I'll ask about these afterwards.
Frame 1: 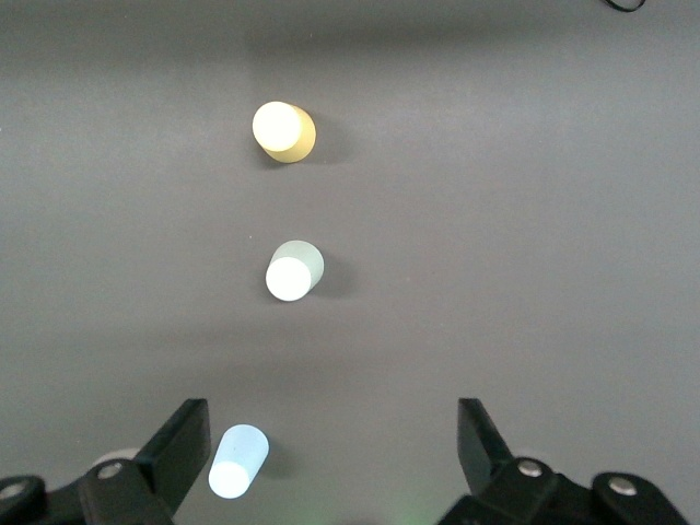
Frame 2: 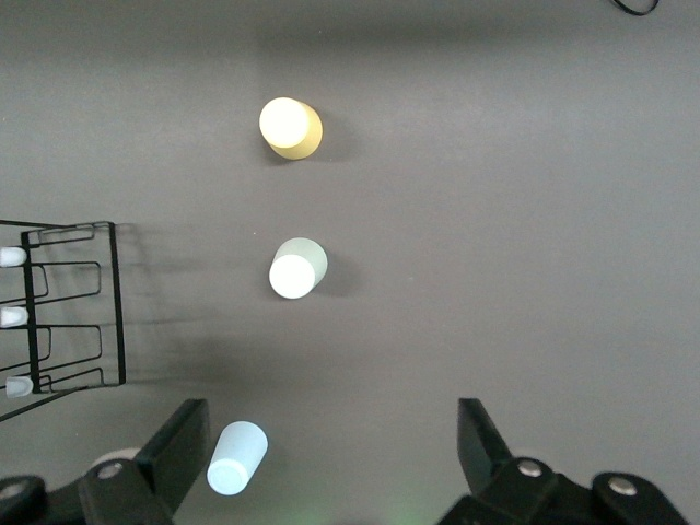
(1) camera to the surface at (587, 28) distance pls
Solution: Around 54.0 centimetres.
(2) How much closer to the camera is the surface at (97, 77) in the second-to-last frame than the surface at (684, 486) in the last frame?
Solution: 10.2 centimetres.
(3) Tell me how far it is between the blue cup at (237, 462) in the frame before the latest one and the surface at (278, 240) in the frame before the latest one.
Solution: Around 31.4 centimetres.
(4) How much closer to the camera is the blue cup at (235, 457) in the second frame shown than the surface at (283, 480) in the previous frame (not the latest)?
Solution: 9.2 centimetres.
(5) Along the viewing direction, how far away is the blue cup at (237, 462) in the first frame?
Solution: Around 58.4 centimetres.
